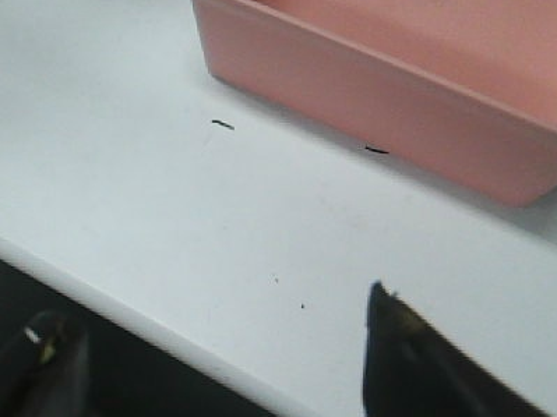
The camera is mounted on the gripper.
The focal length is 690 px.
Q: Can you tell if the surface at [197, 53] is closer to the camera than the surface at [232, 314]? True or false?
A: False
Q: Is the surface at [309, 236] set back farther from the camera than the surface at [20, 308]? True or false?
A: False
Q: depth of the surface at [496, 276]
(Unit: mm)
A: 413 mm
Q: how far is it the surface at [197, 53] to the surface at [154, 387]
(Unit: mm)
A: 833 mm
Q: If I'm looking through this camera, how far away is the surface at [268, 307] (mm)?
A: 397 mm
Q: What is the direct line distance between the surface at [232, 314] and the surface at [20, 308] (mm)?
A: 905 mm
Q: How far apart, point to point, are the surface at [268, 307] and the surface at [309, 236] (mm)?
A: 50 mm
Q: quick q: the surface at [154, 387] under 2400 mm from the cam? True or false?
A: True
